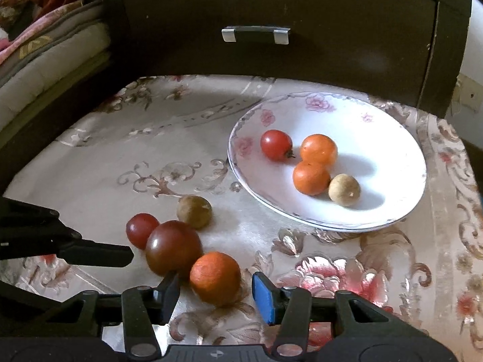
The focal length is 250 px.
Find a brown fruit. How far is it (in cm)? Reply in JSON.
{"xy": [194, 212], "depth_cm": 20.0}
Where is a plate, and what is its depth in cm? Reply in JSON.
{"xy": [385, 212], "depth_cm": 16.0}
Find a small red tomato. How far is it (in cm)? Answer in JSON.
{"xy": [141, 230], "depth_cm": 19.0}
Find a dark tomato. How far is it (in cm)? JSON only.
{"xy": [173, 247], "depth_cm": 16.3}
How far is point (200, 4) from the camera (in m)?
0.25
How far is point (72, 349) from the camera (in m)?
0.05
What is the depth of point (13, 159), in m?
0.28
